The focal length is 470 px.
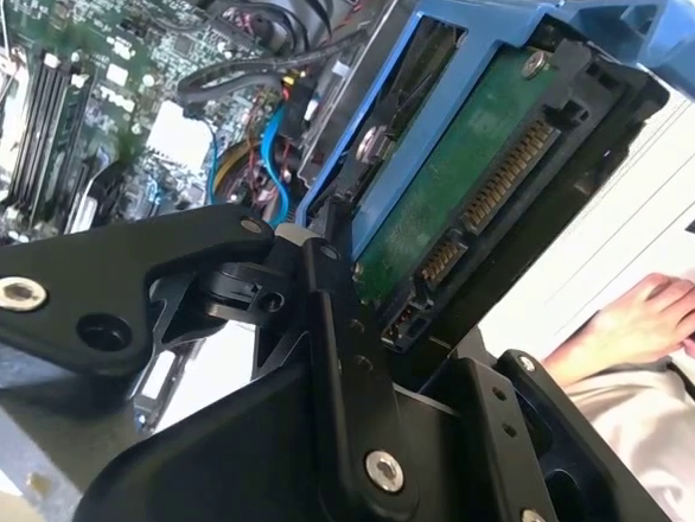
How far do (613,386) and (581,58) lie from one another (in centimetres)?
89.5

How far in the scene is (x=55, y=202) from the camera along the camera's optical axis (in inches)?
15.81

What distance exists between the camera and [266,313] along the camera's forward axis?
11.0 centimetres

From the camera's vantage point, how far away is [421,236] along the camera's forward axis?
0.11 m

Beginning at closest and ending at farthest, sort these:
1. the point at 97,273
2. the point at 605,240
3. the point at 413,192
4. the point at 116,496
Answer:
the point at 116,496
the point at 97,273
the point at 413,192
the point at 605,240

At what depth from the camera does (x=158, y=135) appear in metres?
0.38

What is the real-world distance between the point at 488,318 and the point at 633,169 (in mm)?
197

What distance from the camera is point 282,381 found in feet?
0.27

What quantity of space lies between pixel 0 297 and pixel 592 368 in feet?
2.37

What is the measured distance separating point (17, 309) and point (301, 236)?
0.08 m

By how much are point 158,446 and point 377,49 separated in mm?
216

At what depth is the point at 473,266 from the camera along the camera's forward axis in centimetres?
10.3

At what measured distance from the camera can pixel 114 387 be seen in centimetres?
6.5

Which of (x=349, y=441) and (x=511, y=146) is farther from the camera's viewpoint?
(x=511, y=146)

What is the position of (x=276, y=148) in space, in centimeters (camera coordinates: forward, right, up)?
(31.0, -4.6, 7.4)

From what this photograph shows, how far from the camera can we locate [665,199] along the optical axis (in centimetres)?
42.4

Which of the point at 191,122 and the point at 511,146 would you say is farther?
the point at 191,122

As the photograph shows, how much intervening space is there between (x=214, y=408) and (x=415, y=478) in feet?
0.10

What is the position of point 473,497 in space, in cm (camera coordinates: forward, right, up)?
(7.6, 2.1, -3.9)

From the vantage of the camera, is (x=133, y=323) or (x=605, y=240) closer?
(x=133, y=323)

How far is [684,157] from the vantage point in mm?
401

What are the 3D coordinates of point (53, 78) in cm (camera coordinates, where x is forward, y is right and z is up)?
(34.9, -21.9, 13.6)

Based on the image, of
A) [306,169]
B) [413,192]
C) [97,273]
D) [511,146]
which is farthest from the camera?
[306,169]
